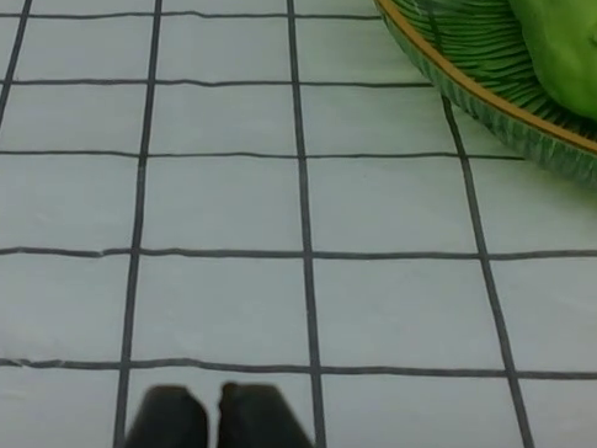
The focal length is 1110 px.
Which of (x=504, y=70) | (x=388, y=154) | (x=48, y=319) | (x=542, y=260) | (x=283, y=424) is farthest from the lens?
(x=504, y=70)

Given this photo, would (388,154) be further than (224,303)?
Yes

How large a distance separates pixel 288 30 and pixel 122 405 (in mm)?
167

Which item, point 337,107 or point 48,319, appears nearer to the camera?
point 48,319

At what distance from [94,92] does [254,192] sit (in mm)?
69

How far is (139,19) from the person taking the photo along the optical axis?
0.39 meters

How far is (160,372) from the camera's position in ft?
0.90

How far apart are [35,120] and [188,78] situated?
53 millimetres

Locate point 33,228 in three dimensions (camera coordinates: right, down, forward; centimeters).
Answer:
(-7.5, 0.1, 30.8)

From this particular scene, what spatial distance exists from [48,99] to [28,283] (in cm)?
8.1

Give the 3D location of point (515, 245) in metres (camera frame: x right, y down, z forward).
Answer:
(0.059, 0.006, 0.316)

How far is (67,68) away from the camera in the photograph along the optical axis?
0.36 metres

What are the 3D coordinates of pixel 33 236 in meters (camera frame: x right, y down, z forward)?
(-0.074, 0.004, 0.306)

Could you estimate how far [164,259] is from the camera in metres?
0.30

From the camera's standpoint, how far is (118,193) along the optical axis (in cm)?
32.0

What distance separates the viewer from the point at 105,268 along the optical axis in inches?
11.78

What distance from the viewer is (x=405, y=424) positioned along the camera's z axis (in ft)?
0.89

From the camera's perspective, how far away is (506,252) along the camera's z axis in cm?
31.3

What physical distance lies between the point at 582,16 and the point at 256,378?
0.470ft

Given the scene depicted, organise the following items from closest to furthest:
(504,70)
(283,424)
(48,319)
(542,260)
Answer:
(283,424) → (48,319) → (542,260) → (504,70)

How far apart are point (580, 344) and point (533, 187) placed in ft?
0.19

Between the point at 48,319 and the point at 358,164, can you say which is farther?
the point at 358,164

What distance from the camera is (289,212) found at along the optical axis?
1.049 ft
